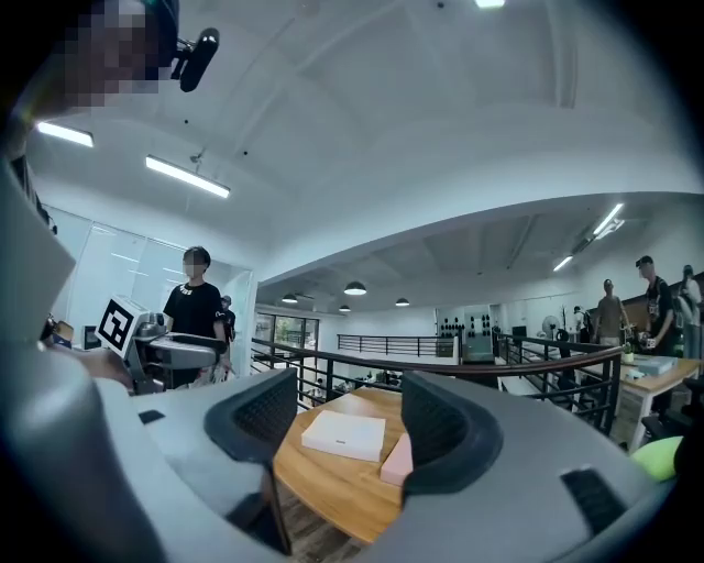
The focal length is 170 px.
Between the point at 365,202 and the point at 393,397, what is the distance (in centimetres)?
191.7

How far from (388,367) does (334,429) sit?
0.82 meters

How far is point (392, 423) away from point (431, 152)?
2.32 m

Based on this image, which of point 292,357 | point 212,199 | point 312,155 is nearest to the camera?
point 312,155

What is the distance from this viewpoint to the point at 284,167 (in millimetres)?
2148

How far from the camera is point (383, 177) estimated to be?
66.29 inches

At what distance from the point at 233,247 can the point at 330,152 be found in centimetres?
238.7

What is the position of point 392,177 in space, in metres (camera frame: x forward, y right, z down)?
(1.609, 0.463, -1.232)

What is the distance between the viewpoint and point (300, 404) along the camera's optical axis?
187.5 centimetres

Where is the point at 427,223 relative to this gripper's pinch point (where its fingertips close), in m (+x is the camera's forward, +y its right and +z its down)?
(1.167, 0.655, -0.602)

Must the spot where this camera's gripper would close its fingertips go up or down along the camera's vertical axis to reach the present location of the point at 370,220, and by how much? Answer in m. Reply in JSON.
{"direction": "up", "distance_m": 0.778}

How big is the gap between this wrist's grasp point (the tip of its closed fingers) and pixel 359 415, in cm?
98.7

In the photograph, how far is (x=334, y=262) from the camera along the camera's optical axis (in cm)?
212.4

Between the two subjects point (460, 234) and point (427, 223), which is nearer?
point (427, 223)

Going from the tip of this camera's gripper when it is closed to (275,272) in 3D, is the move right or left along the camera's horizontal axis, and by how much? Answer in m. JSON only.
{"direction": "left", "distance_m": 1.311}

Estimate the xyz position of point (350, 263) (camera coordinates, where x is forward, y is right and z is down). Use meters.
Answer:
(5.382, 0.003, -0.833)

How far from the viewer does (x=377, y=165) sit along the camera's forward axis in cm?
177.2

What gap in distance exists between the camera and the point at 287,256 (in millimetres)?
2625

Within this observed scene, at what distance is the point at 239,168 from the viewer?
79.70 inches

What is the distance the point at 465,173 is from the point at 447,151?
386mm

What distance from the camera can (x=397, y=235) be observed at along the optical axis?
148.0cm

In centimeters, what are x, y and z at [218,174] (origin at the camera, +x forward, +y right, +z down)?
(201.5, -220.5, -192.2)

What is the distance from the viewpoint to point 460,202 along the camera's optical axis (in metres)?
1.12

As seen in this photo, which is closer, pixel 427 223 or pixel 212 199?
pixel 427 223

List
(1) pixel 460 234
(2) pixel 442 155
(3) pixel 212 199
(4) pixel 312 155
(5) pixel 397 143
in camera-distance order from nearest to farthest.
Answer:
(2) pixel 442 155 → (5) pixel 397 143 → (4) pixel 312 155 → (3) pixel 212 199 → (1) pixel 460 234

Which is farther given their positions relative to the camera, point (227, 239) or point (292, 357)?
point (292, 357)

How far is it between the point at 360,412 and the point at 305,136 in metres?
2.98
